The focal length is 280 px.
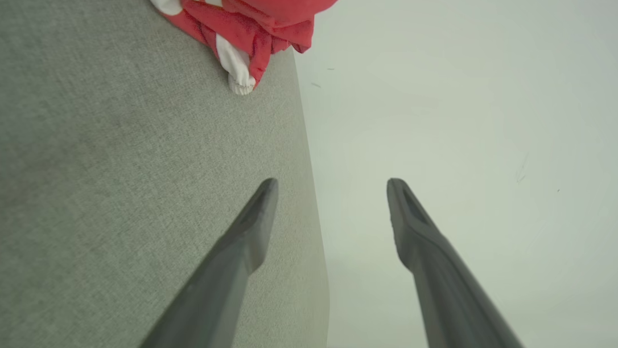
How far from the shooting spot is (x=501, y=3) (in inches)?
17.58

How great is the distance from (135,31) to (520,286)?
1.052m

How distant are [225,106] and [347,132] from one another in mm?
439

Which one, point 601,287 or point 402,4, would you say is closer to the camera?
point 402,4

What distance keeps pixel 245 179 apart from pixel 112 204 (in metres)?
0.118

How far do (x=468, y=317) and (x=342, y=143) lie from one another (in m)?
0.593

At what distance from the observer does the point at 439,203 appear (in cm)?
68.7

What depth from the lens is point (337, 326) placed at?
1049 millimetres

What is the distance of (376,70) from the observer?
541mm

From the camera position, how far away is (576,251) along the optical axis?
0.679 meters

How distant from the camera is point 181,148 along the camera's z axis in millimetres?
173

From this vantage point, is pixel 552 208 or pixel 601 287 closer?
pixel 552 208

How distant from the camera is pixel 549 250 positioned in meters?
0.691

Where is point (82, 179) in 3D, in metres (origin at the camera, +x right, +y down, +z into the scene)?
(-0.096, 0.002, 0.121)

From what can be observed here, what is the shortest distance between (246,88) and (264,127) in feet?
0.250

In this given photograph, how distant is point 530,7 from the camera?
0.442 metres

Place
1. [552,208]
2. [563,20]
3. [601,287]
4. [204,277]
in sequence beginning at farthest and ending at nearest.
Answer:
[601,287], [552,208], [563,20], [204,277]

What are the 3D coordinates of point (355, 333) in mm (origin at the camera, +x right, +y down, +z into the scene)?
(186, 635, 1069)

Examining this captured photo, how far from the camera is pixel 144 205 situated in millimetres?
150

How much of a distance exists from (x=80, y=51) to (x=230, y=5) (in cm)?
7.7

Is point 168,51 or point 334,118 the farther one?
point 334,118

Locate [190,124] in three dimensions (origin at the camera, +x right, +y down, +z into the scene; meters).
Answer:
(-0.074, -0.031, 0.179)

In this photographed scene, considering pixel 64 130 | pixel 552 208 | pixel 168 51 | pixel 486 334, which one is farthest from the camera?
pixel 552 208
